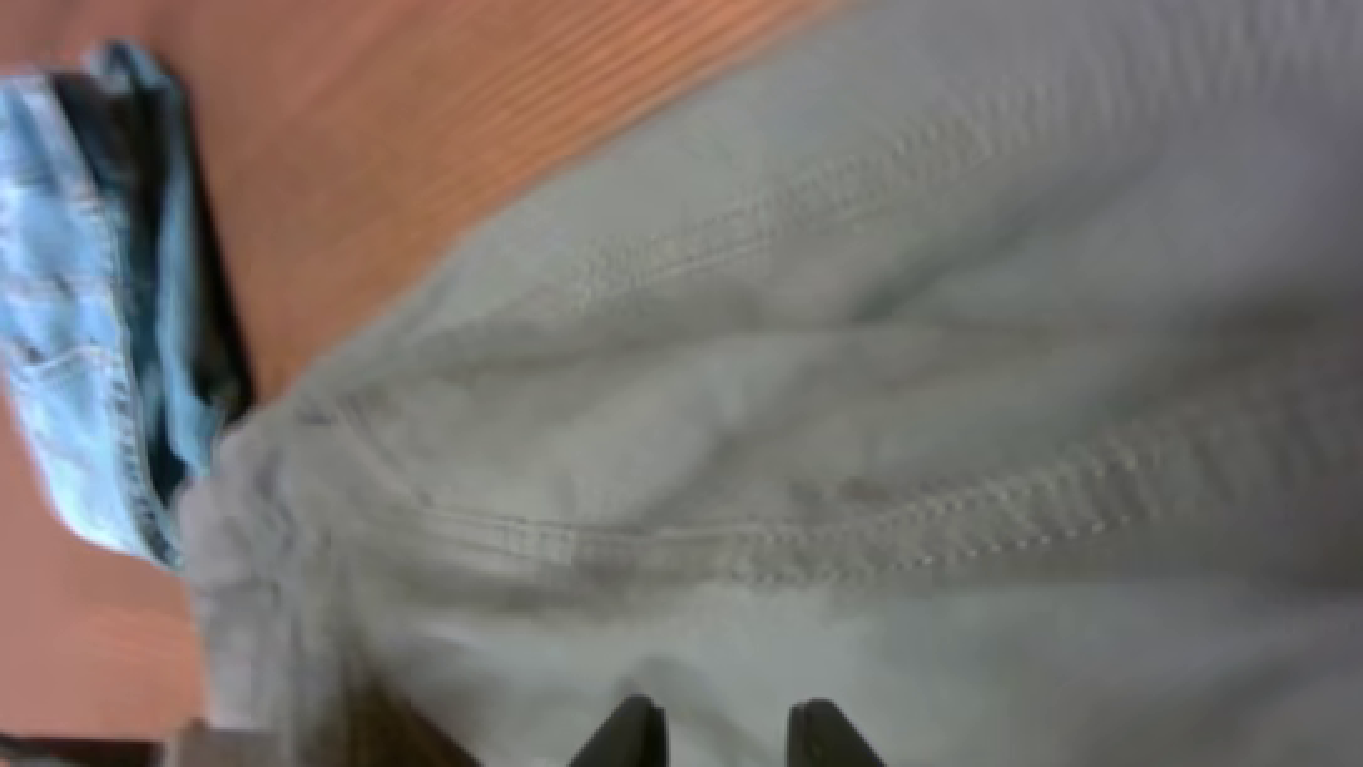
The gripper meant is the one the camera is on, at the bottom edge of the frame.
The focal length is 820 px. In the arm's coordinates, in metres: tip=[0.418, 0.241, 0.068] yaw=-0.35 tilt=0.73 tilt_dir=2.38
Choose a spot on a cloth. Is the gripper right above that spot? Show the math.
Cloth: at (83, 234)
Spot straight below the gripper: (980, 583)
Offset right in the image ≈ -0.399 m
Offset up in the image ≈ 0.083 m
Image right, in the arm's axes = (cos(yaw), sin(yaw)) = (cos(-0.35), sin(-0.35)) = (0.939, -0.343)
Image up, in the arm's axes = (-sin(yaw), cos(yaw)) = (0.343, 0.939)
Move = offset right × image right + offset up × image up = -0.399 × (0.939, -0.343) + 0.083 × (0.343, 0.939) = (-0.346, 0.215) m
Goal = tip + move = (0.418, 0.241) + (-0.346, 0.215) = (0.072, 0.456) m
Length of the move = √((-0.346)² + 0.215²) = 0.407 m
Lined up (within 0.02 m)? 0.407 ≥ 0.02, so no
